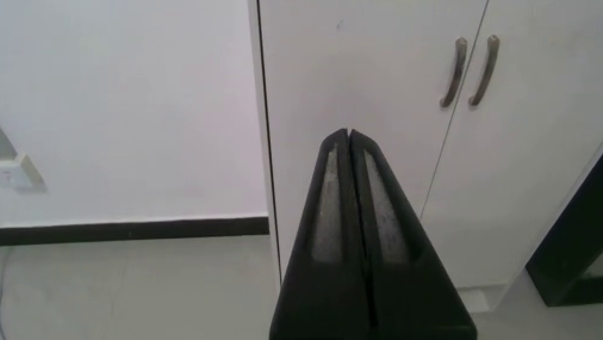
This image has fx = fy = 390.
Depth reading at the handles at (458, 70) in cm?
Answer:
roughly 41.6 centimeters
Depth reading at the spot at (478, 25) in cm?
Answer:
roughly 38.7 centimeters
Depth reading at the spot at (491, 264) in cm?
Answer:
roughly 71.0 centimeters
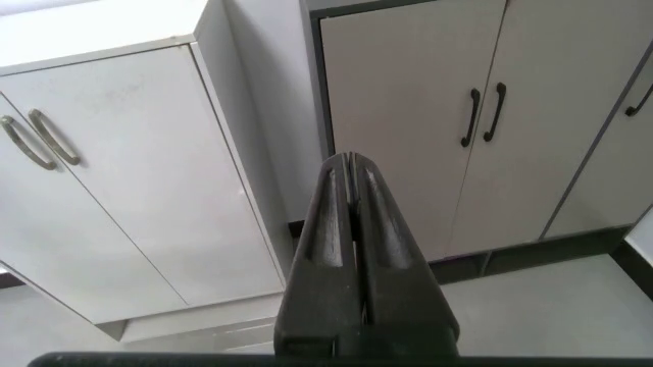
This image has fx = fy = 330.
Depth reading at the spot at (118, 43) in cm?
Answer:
roughly 47.4 centimeters
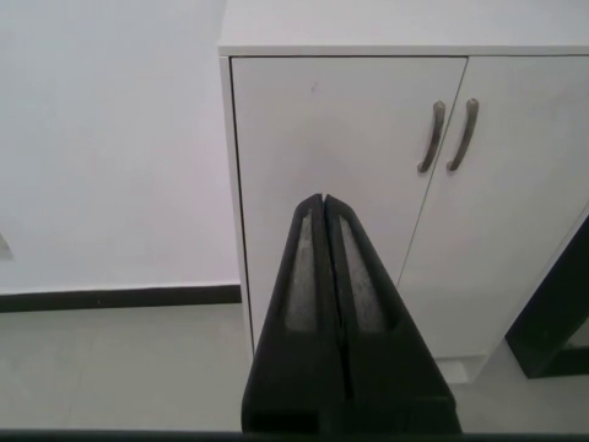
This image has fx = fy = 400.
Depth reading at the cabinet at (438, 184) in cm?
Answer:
roughly 48.4 centimeters
